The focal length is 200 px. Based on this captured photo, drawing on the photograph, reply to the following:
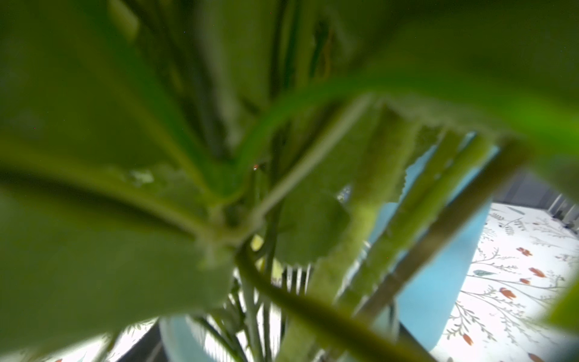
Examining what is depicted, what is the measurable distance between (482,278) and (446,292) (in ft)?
0.603

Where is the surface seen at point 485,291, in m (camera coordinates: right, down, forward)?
(0.270, 0.140, 0.264)

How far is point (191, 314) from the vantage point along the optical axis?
6.2cm

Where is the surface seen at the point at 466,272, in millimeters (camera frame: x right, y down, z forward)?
(157, 75, 169)

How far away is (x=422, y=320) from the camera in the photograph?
0.595 ft

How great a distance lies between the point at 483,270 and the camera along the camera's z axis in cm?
29.0

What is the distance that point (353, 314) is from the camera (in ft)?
0.201

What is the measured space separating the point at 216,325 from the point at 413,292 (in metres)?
0.169

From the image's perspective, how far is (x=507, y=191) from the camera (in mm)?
443

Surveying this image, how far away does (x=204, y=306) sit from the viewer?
0.203ft

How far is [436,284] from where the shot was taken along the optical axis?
0.164m

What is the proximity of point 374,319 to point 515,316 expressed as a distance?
0.318 m

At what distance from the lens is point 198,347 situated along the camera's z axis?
7.2 centimetres

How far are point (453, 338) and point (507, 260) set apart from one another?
178 mm

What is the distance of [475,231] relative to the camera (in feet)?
0.489

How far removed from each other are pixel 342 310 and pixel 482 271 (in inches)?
14.53

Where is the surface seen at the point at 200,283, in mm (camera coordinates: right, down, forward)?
(-23, 30, 61)
